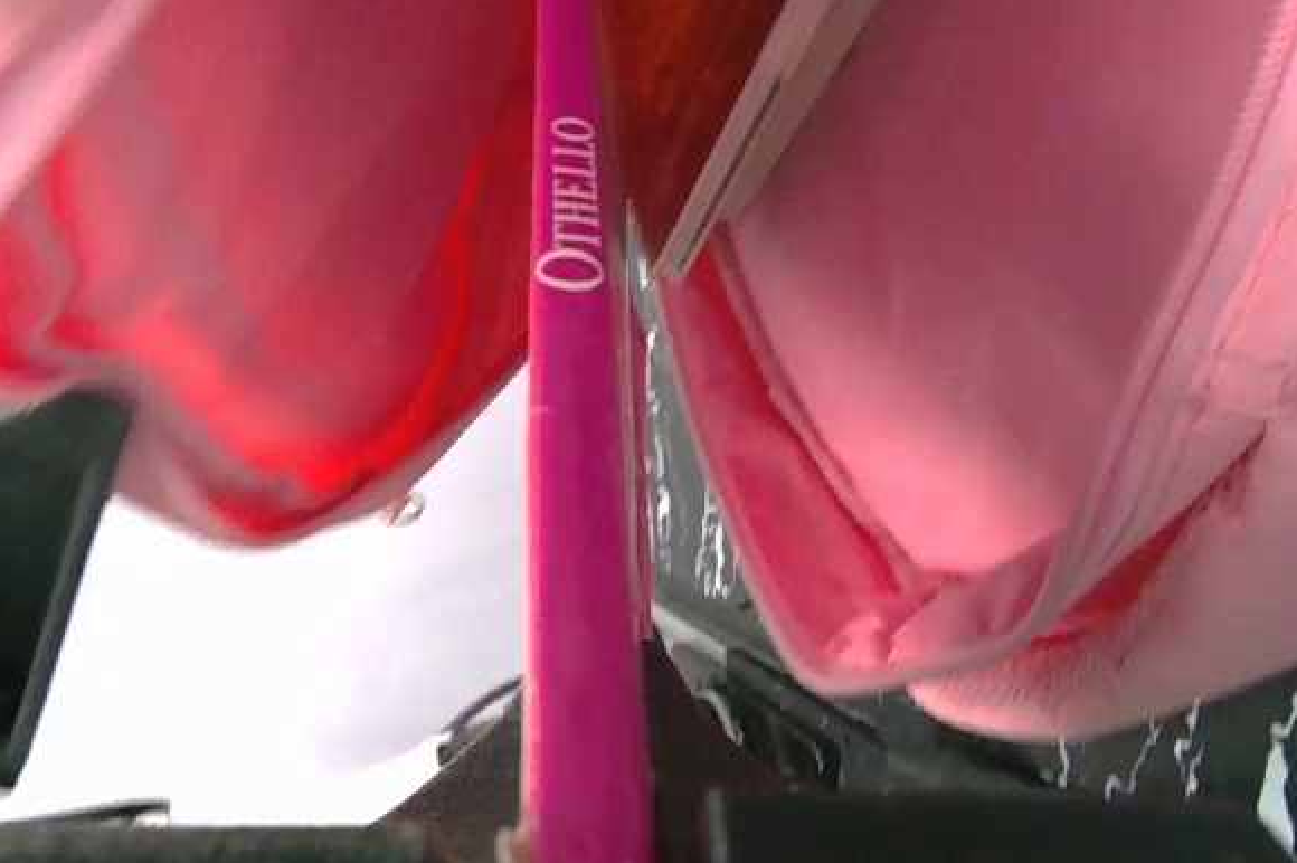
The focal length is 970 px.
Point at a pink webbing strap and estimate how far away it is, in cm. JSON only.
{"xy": [582, 716], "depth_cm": 7.4}
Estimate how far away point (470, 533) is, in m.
0.771
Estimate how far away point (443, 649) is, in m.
0.780
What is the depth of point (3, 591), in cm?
18.6
